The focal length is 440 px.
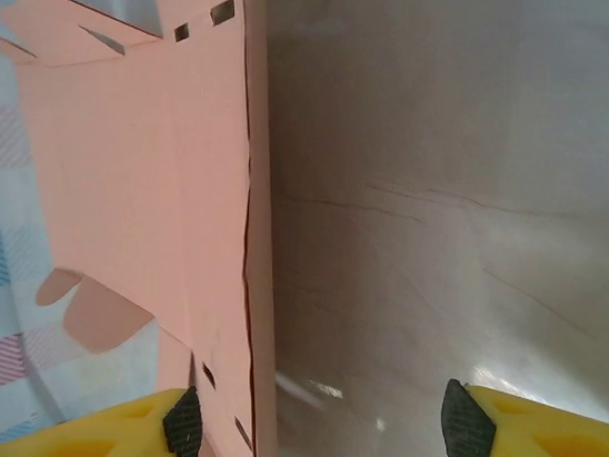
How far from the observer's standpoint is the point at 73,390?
473 mm

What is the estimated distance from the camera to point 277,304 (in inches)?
6.53

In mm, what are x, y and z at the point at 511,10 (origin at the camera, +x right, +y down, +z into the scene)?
(42, -44, 88)

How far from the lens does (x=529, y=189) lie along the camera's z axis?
9.2 cm

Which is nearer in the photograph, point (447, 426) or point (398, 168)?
point (447, 426)

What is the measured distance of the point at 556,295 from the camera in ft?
0.301

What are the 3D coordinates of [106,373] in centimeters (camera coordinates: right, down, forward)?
(-16.4, 12.0, 35.9)

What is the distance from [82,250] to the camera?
1.004 feet

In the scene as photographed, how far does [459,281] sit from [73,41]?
0.211 metres

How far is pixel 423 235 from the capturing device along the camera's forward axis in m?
0.113

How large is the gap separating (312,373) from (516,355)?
78 mm

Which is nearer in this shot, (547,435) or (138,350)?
(547,435)

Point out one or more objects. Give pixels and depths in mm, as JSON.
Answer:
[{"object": "paper box", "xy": [143, 177], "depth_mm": 219}]

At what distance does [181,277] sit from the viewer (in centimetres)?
21.7

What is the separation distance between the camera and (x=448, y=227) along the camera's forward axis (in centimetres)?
10.8

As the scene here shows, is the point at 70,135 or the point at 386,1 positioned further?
the point at 70,135

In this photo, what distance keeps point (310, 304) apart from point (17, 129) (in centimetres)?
38.4
